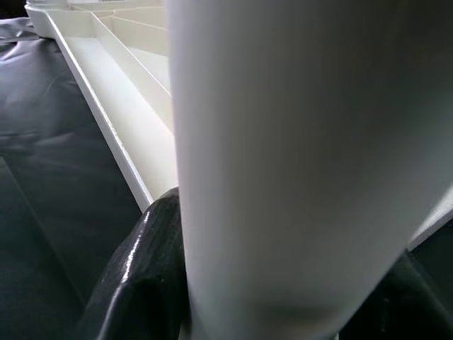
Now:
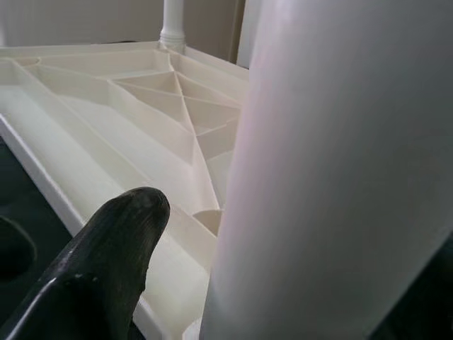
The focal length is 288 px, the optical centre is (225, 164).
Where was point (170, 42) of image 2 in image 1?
out of view
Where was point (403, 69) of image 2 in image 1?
out of view
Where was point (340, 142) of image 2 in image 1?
out of view
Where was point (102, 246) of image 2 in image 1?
on the gripper
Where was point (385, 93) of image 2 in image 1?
out of view
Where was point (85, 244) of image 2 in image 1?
on the gripper
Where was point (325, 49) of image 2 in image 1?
out of view
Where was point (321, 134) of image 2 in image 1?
out of view
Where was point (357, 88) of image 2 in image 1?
out of view
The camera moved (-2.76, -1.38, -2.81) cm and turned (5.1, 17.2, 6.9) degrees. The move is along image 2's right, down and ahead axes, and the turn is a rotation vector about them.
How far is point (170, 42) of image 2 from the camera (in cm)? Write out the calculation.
In image 1: out of view, so can't triangulate
Depth ≈ 46.1 cm
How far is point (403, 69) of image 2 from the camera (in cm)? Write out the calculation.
In image 1: out of view, so can't triangulate
Depth ≈ 4.3 cm
